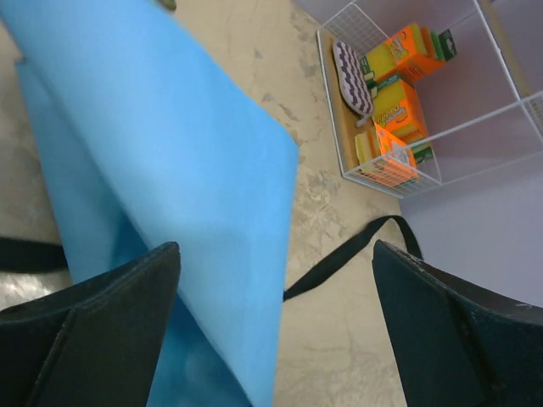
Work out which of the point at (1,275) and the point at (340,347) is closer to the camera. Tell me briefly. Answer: The point at (1,275), by the look of it.
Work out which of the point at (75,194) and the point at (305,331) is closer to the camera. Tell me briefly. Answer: The point at (75,194), by the look of it.
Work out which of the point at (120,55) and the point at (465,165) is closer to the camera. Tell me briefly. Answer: The point at (120,55), by the look of it.
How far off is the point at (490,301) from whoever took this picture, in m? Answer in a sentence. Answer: That's 0.080 meters.
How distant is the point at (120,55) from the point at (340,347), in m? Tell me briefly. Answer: Roughly 0.383 meters.
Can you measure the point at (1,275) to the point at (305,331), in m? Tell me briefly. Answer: Around 0.283 meters, point to point.
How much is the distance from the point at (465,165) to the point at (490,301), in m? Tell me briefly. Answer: Somewhere around 0.616 meters.
